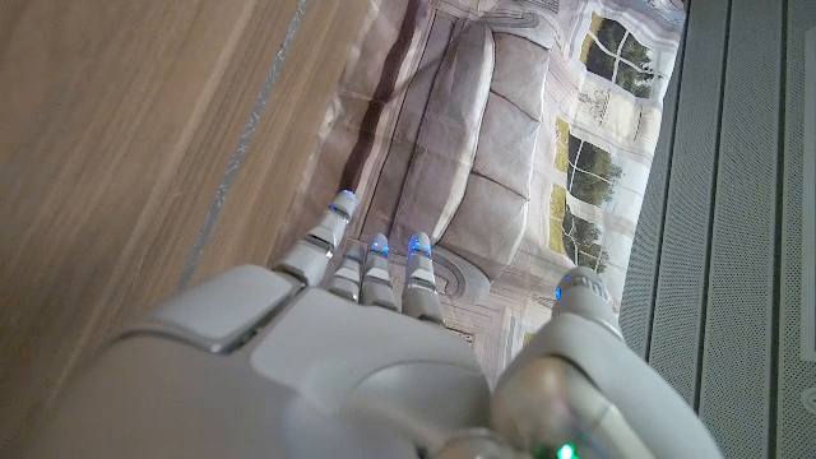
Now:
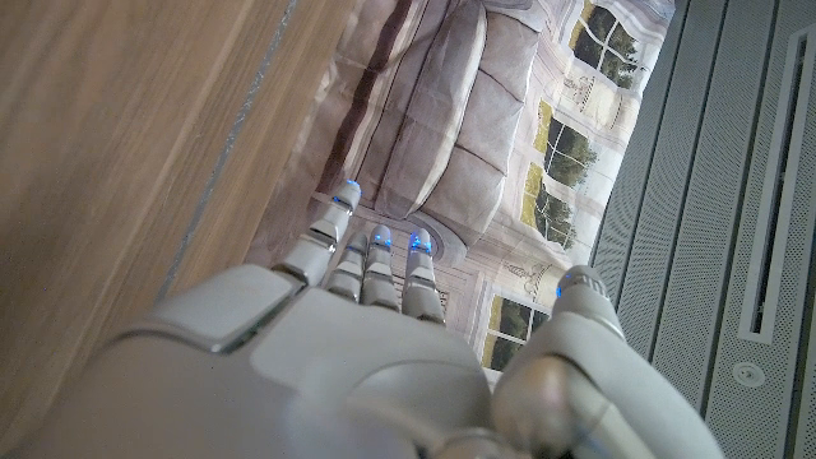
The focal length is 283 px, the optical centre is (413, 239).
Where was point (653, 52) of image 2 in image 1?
[669, 60]
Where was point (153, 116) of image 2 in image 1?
[107, 181]
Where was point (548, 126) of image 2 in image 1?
[567, 144]
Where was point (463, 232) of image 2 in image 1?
[486, 265]
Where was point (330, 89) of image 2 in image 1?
[334, 124]
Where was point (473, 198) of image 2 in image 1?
[495, 227]
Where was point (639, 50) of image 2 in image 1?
[653, 58]
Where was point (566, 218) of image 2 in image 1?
[595, 240]
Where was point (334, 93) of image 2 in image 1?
[339, 128]
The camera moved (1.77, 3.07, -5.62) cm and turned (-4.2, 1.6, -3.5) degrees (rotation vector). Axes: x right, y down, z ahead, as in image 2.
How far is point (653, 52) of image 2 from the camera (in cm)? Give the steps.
Same point in image 1: (669, 60)
Lens distortion: small, but non-square pixels can throw off triangulation
Estimated depth ≈ 87.3 cm
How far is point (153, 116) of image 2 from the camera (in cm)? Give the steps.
Same point in image 1: (107, 181)
Lens distortion: small, but non-square pixels can throw off triangulation
Estimated depth ≈ 20.2 cm
